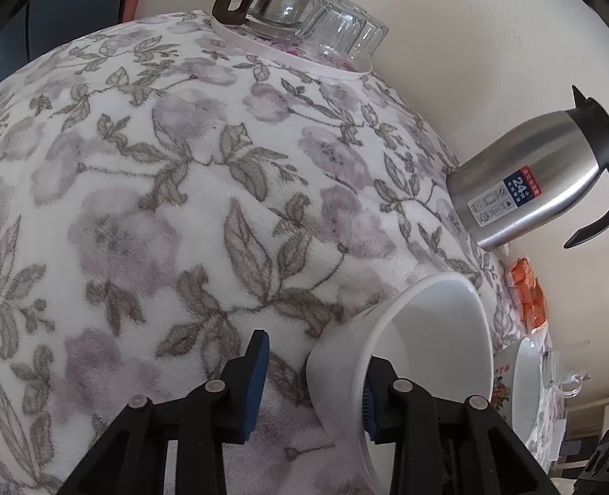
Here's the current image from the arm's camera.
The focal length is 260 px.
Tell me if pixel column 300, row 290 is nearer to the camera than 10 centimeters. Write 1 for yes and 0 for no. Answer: 0
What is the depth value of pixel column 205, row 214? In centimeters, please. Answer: 14.5 centimeters.
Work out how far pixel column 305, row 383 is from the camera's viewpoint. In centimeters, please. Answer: 13.2 centimeters.
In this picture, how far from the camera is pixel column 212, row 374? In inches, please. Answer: 4.5 inches.
